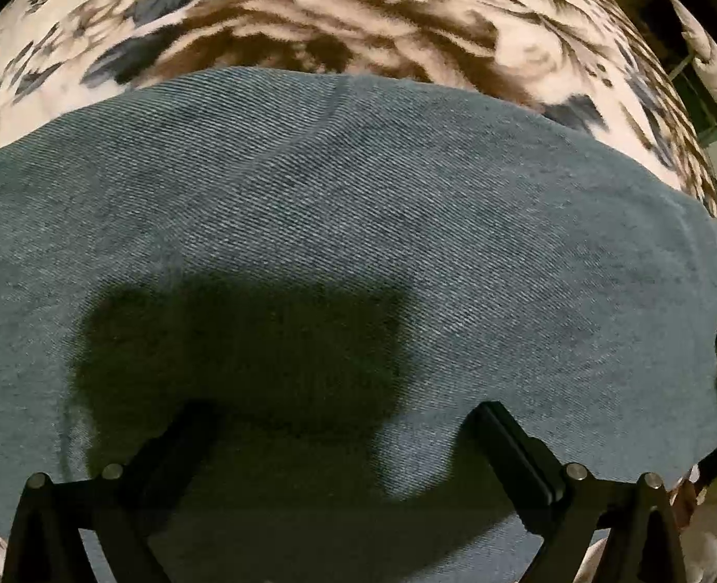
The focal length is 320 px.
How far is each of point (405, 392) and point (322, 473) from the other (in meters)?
0.038

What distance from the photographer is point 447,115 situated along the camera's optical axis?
0.088 meters

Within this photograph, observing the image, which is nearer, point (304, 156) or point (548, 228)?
point (304, 156)

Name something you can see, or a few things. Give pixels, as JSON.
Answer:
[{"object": "blanket", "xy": [289, 24]}]

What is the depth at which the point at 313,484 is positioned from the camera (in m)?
0.089

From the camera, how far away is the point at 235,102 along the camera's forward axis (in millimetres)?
72

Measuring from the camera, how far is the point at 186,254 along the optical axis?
7.6cm

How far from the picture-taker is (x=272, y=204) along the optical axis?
79 mm

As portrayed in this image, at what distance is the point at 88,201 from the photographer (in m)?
0.066

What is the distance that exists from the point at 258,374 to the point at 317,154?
63mm

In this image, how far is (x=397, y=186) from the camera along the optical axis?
0.086 metres

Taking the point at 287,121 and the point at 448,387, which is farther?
the point at 448,387

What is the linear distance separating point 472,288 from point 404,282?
0.075ft

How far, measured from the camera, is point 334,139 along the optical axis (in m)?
0.080

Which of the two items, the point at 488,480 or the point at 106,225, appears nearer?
the point at 106,225

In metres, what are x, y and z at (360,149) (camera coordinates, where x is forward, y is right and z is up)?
(0.082, 0.001, 0.040)

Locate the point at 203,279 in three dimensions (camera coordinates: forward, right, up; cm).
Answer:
(7.8, -4.1, 0.4)
